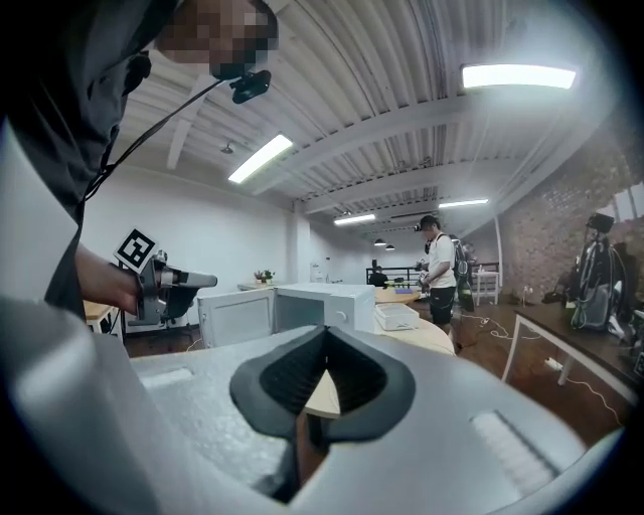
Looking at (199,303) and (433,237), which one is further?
(433,237)

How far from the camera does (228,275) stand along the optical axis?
241.2cm

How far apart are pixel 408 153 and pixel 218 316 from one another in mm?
2775

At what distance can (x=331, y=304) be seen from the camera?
48.2 centimetres

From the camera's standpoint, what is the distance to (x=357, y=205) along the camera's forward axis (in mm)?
3992

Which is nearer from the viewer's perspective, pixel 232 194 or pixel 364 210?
pixel 232 194

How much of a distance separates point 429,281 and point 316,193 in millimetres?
2882

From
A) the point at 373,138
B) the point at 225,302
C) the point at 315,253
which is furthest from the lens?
the point at 315,253

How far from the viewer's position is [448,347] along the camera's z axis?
424mm

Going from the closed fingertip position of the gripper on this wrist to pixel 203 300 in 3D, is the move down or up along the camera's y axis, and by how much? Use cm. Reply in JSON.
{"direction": "down", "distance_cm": 9.1}

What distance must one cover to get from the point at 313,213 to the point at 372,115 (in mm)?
3073

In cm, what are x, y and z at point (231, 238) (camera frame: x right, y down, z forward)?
(-171.8, -25.9, 247.5)

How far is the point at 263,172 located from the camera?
2.39 metres

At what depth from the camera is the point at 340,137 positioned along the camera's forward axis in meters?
1.56

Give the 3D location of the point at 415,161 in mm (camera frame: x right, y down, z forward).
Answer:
(1447, -1504, 2047)

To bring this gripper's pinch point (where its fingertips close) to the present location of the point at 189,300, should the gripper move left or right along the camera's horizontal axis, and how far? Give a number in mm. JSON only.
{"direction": "left", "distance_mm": 230}

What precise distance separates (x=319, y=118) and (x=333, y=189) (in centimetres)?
177.3

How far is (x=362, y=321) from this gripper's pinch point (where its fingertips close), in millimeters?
440

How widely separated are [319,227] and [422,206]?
2920 mm

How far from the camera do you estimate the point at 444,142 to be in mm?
1512

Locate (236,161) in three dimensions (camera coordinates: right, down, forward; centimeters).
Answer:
(-144.6, -148.1, 200.9)

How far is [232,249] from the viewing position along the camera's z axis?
2.49 metres

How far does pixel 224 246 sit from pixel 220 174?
1319 millimetres

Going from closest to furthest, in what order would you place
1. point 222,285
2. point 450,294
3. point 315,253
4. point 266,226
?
1. point 450,294
2. point 222,285
3. point 266,226
4. point 315,253

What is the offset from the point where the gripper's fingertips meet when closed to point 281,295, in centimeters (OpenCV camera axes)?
(-20.0, 13.9, 55.2)

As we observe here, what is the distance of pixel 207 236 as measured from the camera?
2.13 meters

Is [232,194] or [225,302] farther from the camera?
[232,194]
